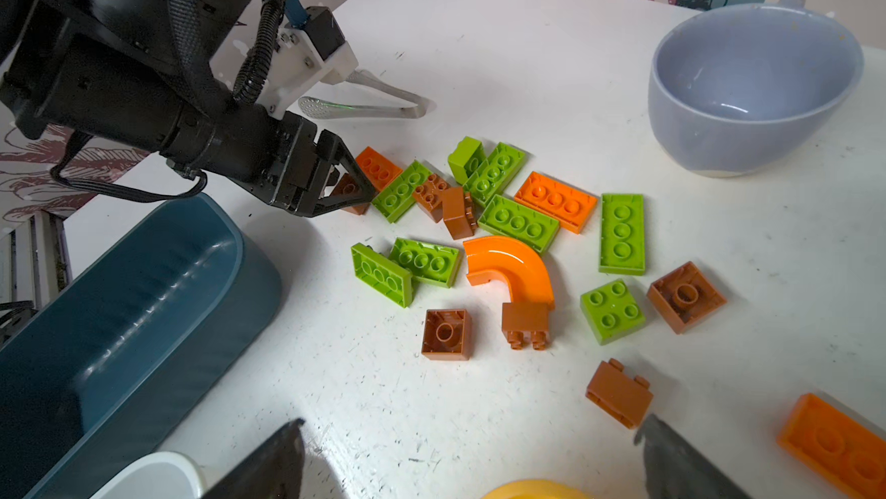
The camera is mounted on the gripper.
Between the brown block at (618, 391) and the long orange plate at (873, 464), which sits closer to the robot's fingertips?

the brown block

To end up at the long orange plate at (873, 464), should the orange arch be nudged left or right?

right

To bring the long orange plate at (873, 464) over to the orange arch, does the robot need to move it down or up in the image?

up

